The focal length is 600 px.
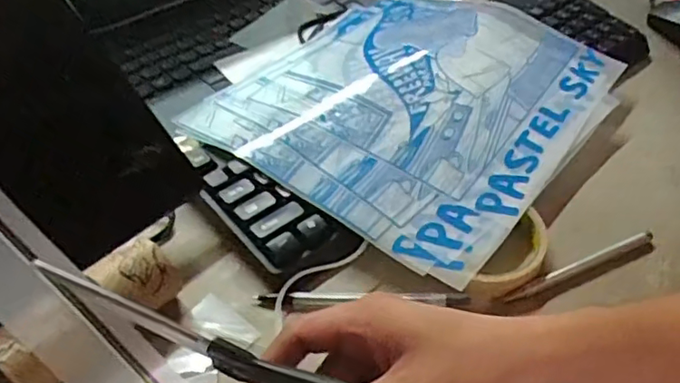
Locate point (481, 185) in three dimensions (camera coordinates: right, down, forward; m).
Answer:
(0.106, -0.004, 0.435)

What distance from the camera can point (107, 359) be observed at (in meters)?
0.34

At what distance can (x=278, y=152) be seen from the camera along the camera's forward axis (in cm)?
44.8

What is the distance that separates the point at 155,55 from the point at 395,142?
0.25 metres

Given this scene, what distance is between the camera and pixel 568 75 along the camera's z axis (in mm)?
519

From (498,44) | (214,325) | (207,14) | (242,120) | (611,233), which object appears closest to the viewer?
(214,325)

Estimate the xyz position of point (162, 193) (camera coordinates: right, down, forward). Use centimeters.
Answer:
(-12.3, 0.3, 43.8)

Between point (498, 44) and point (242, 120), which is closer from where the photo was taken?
point (242, 120)

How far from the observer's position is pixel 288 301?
389 millimetres

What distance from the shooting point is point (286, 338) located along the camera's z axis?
0.28m

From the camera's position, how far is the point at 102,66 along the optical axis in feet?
1.33

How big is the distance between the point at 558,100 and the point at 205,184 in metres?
0.30

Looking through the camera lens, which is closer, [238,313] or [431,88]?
[238,313]

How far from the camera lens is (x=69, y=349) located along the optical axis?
13.21 inches

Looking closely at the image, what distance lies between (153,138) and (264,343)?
0.521ft

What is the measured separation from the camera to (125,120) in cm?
41.8

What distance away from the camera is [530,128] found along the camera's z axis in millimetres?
473

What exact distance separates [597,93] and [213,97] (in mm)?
326

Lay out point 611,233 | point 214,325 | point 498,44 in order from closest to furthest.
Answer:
1. point 214,325
2. point 611,233
3. point 498,44

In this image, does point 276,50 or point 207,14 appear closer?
point 276,50

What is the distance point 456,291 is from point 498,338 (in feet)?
0.37

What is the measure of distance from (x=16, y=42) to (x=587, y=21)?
0.48m

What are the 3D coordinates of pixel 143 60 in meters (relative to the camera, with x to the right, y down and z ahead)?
(-0.173, -0.115, 0.567)
